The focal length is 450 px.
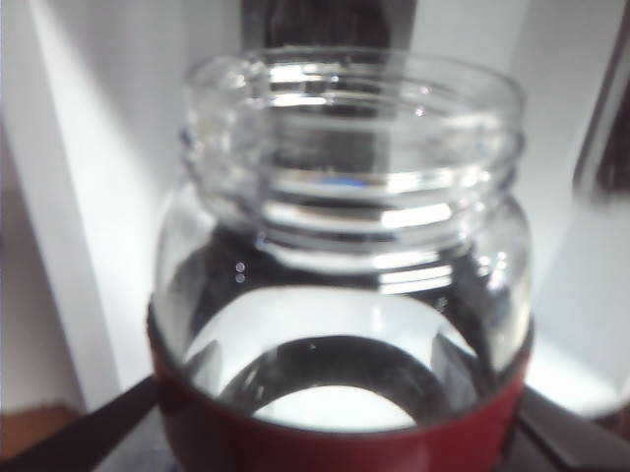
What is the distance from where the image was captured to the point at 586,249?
0.678 feet

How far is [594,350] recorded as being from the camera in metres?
0.233

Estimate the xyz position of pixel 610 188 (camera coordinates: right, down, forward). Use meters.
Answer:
(0.088, -0.015, 0.138)

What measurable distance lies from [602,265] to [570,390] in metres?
0.076

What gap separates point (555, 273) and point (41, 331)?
0.305 metres

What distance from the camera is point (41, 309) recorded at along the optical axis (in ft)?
0.990

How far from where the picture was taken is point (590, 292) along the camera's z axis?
0.711 feet

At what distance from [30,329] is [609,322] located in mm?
335

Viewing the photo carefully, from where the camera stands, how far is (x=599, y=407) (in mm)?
233

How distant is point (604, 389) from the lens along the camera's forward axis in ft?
0.771

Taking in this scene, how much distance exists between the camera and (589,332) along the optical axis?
0.230m

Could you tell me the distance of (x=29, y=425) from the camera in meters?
0.230

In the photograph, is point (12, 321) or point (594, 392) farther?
point (12, 321)

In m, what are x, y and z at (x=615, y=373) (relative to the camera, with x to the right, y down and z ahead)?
(0.150, 0.070, 0.229)

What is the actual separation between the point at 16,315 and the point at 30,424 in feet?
0.310

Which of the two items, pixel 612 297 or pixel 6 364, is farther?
pixel 6 364
